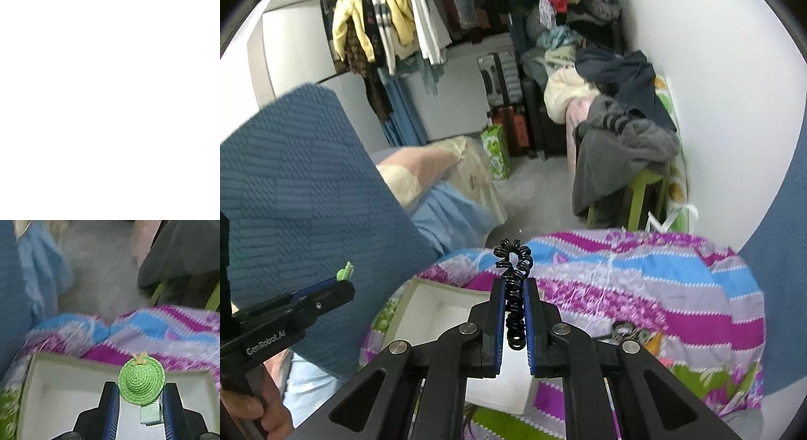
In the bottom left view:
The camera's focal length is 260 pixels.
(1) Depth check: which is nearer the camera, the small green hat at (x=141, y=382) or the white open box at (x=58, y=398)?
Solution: The small green hat.
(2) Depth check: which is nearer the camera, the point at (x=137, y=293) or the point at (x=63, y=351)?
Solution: The point at (x=63, y=351).
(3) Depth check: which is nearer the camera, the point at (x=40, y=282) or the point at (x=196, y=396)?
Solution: The point at (x=196, y=396).
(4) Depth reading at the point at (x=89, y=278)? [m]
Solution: 1.218m.
